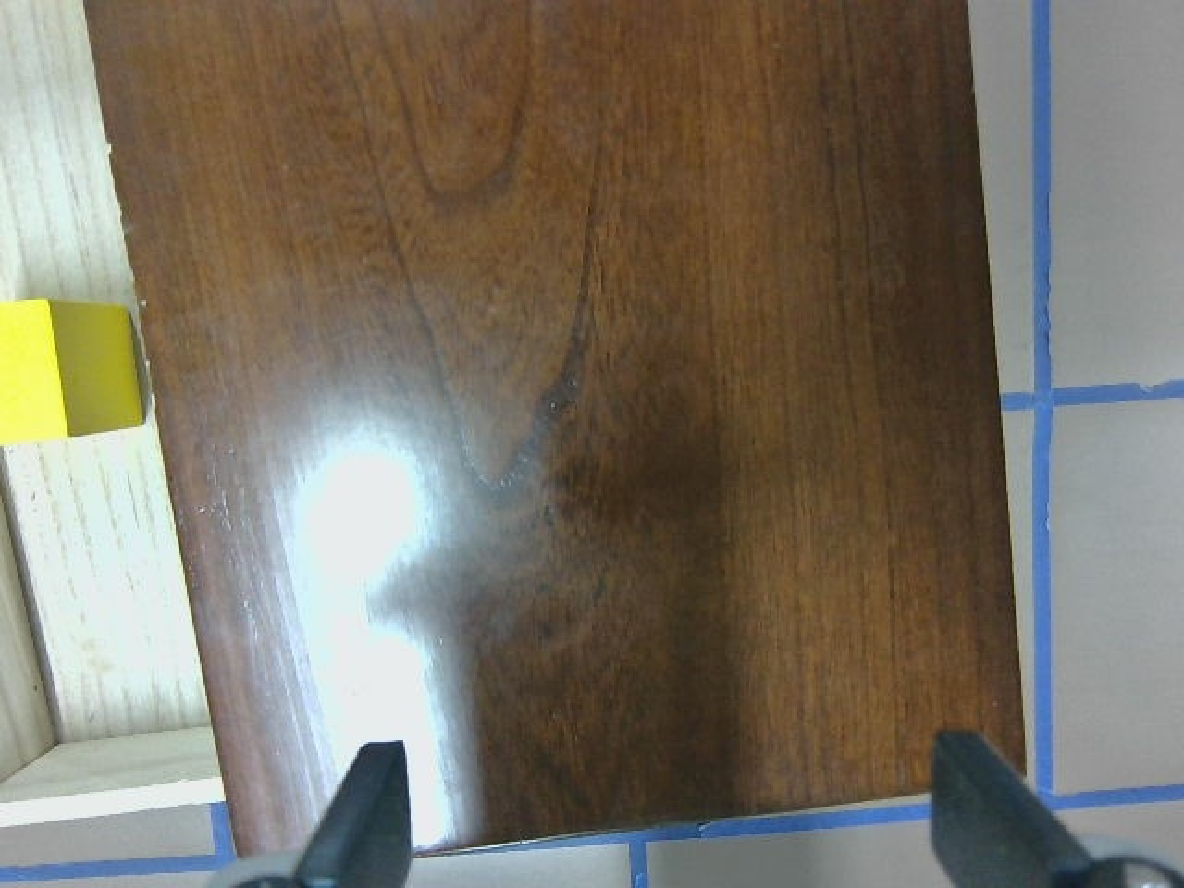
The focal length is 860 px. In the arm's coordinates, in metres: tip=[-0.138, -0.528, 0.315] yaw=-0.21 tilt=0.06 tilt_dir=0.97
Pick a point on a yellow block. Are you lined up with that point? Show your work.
Yellow block: pixel (67, 352)
Going straight down, the gripper lands at: (631, 606)
Offset right in the image ~ -0.197 m
Offset up in the image ~ 0.086 m
Image right, in the arm's axes = (cos(yaw), sin(yaw)) = (cos(-0.21), sin(-0.21)) = (0.978, -0.208)
Image up, in the arm's axes = (-sin(yaw), cos(yaw)) = (0.208, 0.978)
Move = offset right * image right + offset up * image up = -0.197 * (0.978, -0.208) + 0.086 * (0.208, 0.978) = (-0.175, 0.125) m
New position = tip + move = (-0.138, -0.528) + (-0.175, 0.125) = (-0.313, -0.403) m
Length of the move = sqrt((-0.175)**2 + 0.125**2) = 0.215 m
Lined up (within 0.02 m)? 0.215 >= 0.02, so no
